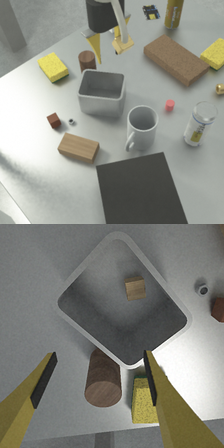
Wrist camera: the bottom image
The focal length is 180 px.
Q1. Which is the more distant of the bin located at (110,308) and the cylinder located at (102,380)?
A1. The bin, by depth.

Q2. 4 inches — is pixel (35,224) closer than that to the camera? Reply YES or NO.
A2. NO

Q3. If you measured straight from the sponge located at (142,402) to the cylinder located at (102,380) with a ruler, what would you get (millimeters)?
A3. They're about 129 millimeters apart.

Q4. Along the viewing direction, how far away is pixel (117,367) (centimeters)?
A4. Approximately 26.9 centimeters.

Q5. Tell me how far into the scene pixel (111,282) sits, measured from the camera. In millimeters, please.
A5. Somewhere near 248 millimeters.

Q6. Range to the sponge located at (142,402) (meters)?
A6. I'd estimate 0.322 meters.

